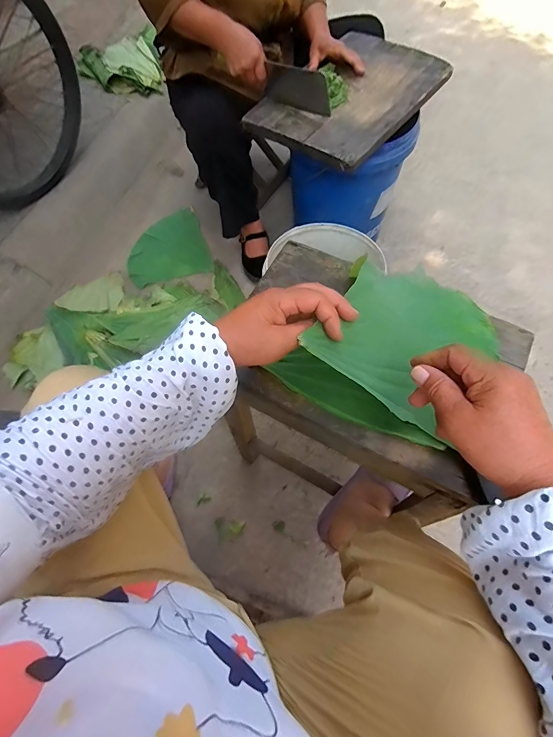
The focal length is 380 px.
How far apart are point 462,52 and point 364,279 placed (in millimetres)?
2114

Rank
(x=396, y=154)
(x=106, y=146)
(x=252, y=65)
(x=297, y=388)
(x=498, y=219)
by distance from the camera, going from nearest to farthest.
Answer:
(x=297, y=388)
(x=252, y=65)
(x=396, y=154)
(x=498, y=219)
(x=106, y=146)

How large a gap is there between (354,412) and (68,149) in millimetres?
1370

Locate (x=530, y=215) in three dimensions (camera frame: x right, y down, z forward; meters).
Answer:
(0.829, -0.500, 1.226)

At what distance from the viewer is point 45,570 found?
1.320 feet

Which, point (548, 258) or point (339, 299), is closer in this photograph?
point (339, 299)

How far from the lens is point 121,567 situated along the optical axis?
0.45 meters

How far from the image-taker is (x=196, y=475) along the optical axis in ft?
2.94

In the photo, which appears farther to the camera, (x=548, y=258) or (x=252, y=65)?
(x=548, y=258)

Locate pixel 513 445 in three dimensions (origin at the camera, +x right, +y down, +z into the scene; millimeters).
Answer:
(163, 53, 259)

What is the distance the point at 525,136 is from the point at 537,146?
3.39 inches

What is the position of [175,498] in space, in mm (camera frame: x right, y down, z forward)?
(-234, 300, 870)

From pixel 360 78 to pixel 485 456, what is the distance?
0.97m

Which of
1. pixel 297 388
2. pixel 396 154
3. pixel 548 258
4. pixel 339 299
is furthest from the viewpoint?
pixel 548 258

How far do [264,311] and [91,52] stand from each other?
1.87 m

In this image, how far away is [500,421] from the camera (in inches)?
10.36

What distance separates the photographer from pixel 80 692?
0.22m

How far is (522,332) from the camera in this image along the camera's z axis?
0.49 meters

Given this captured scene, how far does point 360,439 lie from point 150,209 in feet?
4.50

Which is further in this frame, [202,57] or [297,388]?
[202,57]

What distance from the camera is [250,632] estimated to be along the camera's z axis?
1.295ft

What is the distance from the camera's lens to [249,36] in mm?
770

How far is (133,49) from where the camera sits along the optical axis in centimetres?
151.4
